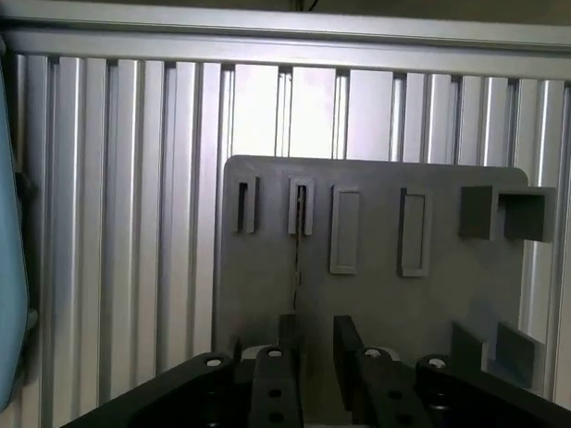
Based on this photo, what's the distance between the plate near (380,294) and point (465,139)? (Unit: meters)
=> About 0.123 meters.
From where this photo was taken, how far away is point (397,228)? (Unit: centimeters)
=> About 24.5 centimeters.
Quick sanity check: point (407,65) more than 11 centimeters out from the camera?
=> Yes.
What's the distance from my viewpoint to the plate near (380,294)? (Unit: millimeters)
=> About 246 millimeters.
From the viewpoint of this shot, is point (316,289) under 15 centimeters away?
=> No.
